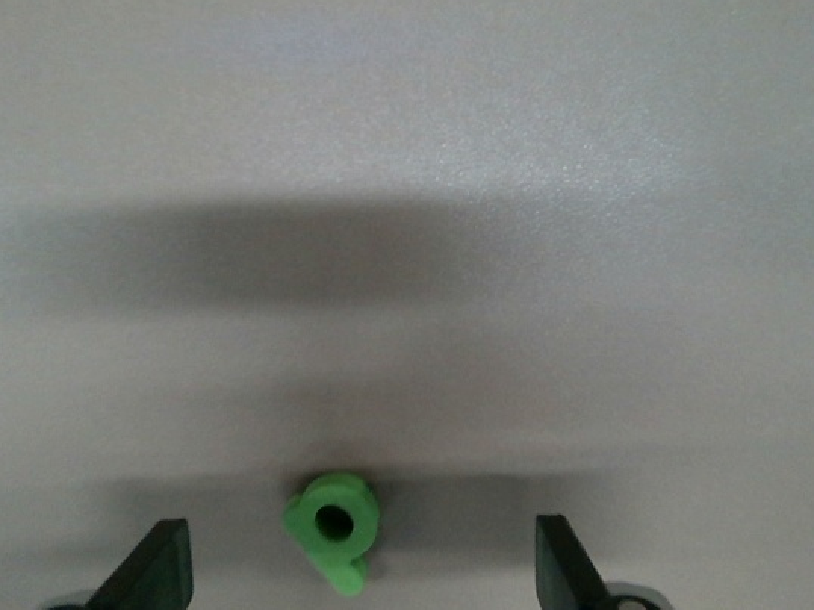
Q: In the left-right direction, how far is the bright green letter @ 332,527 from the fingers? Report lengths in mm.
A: left: 10
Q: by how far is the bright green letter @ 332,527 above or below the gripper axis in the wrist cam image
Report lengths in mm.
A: down: 3
